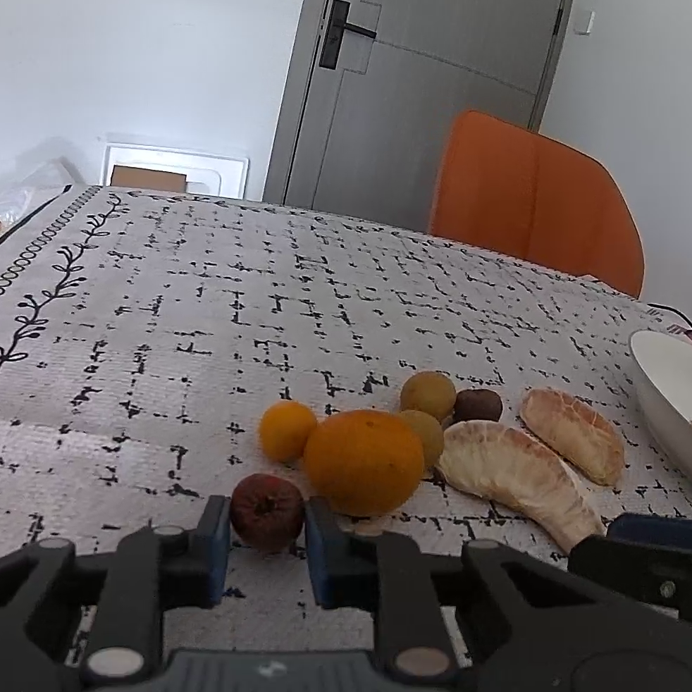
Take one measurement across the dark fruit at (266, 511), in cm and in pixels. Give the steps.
Actual size: about 2.2 cm
Endpoints: (261, 550), (272, 476)
Size in pixels = sqrt((272 - 261)^2 + (550 - 476)^2) = 75 px
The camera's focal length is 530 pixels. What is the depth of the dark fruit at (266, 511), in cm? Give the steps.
Depth = focal length * actual size / size in pixels = 530 * 2.2 / 75 = 15.5 cm
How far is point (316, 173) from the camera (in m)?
1.61
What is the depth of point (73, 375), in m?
0.22
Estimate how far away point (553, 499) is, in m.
0.20
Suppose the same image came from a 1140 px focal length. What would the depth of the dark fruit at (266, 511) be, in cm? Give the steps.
Depth = focal length * actual size / size in pixels = 1140 * 2.2 / 75 = 33.4 cm
